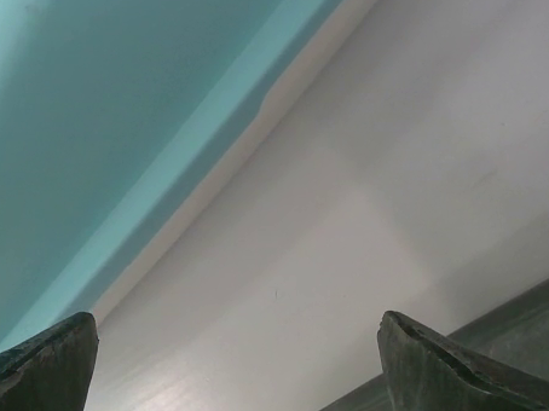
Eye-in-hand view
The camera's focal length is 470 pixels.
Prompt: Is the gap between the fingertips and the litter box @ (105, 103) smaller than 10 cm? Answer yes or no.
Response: Yes

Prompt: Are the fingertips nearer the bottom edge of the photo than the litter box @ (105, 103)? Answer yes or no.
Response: Yes

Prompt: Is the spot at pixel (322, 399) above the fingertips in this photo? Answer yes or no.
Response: No

